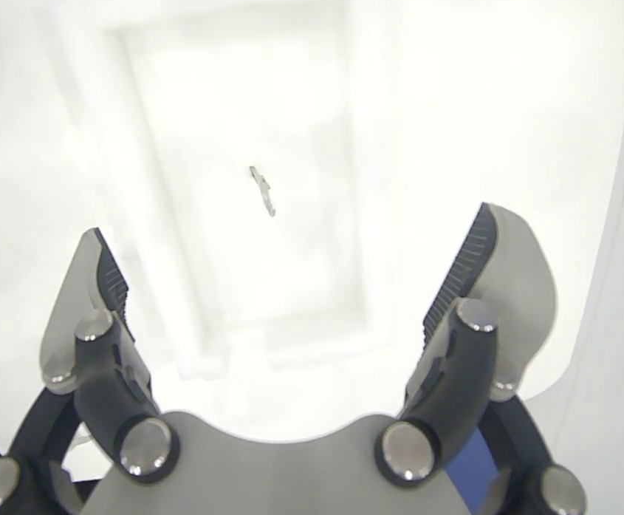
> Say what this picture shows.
Your open gripper is over a bright white surface with a small, thin greyish object lying on it.
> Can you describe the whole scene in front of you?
Your two gripper fingers are spread open at the left and right, with the gripper's body along the bottom. Beyond them is a very bright white area with a faint rectangular outline. A single small, narrow grey object lies inside that outline.
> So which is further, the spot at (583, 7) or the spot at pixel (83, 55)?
The spot at (583, 7)
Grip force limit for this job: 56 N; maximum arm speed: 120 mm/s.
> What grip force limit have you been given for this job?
56 N
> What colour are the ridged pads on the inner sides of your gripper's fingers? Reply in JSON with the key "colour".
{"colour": "black"}
